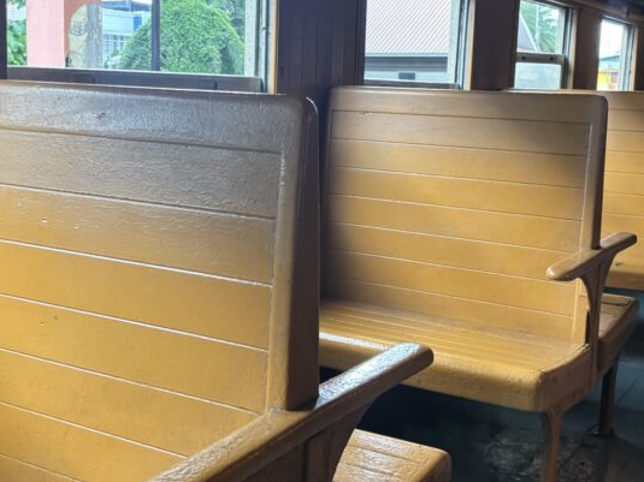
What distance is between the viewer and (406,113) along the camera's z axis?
10.4ft

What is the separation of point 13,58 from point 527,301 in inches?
73.5

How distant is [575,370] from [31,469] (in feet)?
5.48

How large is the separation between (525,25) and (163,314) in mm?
4715

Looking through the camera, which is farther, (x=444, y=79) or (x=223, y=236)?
(x=444, y=79)

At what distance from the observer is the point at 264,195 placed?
141 cm

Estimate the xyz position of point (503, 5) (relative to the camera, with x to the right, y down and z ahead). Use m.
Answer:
(1.09, -1.41, 4.89)

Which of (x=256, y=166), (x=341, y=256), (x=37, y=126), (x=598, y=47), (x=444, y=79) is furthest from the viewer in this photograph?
(x=598, y=47)

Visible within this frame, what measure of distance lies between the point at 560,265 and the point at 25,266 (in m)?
1.59

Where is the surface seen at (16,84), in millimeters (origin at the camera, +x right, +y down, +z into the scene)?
(-637, -327, 1708)

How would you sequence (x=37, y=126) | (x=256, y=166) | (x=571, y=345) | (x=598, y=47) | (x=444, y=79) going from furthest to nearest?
(x=598, y=47) → (x=444, y=79) → (x=571, y=345) → (x=37, y=126) → (x=256, y=166)

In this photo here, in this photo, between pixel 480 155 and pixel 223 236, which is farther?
pixel 480 155

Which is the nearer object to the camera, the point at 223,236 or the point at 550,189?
the point at 223,236

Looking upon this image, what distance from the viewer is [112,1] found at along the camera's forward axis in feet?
8.60

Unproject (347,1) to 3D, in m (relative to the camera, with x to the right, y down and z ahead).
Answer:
(0.11, -1.04, 3.56)

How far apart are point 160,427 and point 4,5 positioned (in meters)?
1.27

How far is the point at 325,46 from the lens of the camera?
3.47 metres

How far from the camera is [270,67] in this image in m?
3.18

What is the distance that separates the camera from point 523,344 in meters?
2.82

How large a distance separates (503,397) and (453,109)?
1097mm

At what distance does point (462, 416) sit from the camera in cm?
341

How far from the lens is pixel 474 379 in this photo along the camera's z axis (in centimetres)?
253

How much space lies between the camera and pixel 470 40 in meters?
4.60
